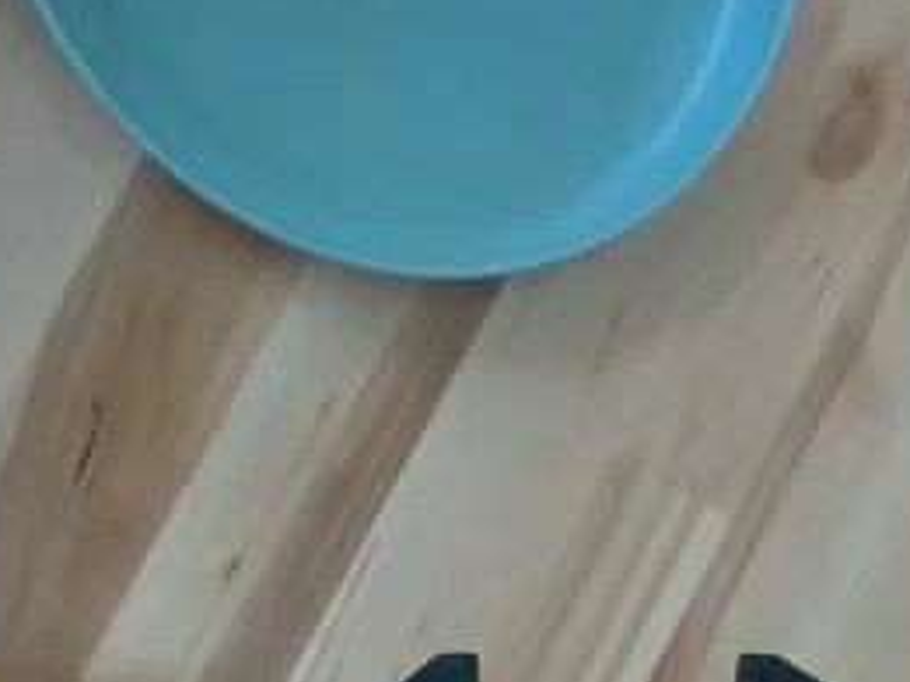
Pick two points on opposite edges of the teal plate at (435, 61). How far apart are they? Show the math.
Physical span ≈ 16.0 cm
Opposite edges: (85, 73), (764, 73)
Span in the image = 764 - 85 = 679 px
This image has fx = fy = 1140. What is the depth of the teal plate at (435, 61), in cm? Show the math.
Depth = focal length · physical span / span in the image = 1140 · 16.0 / 679 = 26.9 cm
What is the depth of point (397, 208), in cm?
27.2
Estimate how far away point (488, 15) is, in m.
0.276
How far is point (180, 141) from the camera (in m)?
0.249
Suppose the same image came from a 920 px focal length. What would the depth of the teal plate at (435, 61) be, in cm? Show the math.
Depth = focal length · physical span / span in the image = 920 · 16.0 / 679 = 21.7 cm
